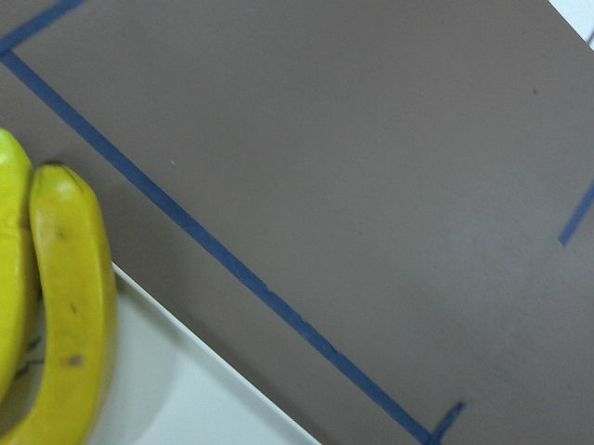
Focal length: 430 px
Operator: Compute the depth difference, the surface at 415,168 minus the surface at 144,101. Measure in centimeters.
Robot: 5.1 cm
Operator: what is distance between the surface at 367,158 and the surface at 144,101
Measure in centimeters.
Robot: 16.5 cm
Operator: Find the distance between the surface at 43,88 and the surface at 43,45. Measure in centimeters.
Robot: 3.0 cm
Operator: the camera and the surface at 43,88 more than 65 cm apart? Answer yes or no.
Robot: no
Operator: depth of the surface at 43,45
Measure in centimeters.
Robot: 27.9 cm
Operator: Compute the depth of the surface at 292,122 in camera coordinates. Measure in centimeters.
Robot: 32.0 cm
Operator: What depth does the camera see the surface at 367,158 at? Measure in centimeters.
Robot: 33.2 cm
